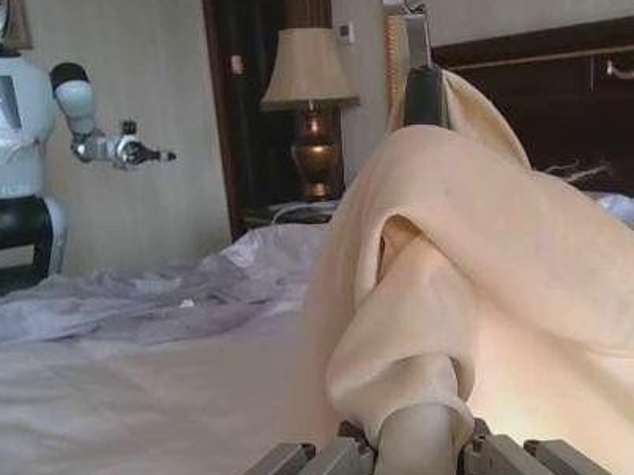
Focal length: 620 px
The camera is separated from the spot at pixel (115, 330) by 1.15 m.
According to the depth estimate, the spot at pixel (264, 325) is 1.17 m from the camera.
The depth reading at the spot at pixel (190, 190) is 3.90 m.
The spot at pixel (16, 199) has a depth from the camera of 1.89 m.
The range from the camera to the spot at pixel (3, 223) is 1.88 m.
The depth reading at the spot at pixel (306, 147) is 2.78 m.
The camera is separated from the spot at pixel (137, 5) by 3.62 m.
